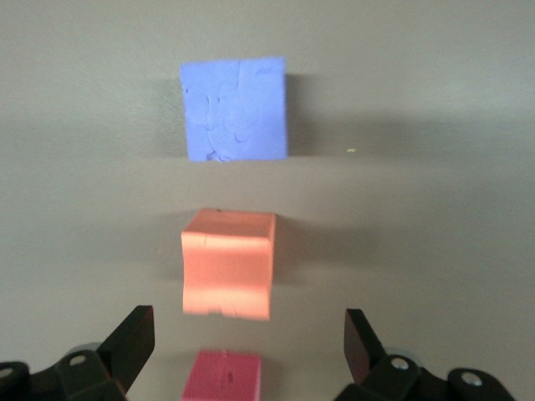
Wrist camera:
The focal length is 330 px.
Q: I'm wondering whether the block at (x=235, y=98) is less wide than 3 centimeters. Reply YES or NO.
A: NO
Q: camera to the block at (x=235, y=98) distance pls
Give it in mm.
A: 189 millimeters
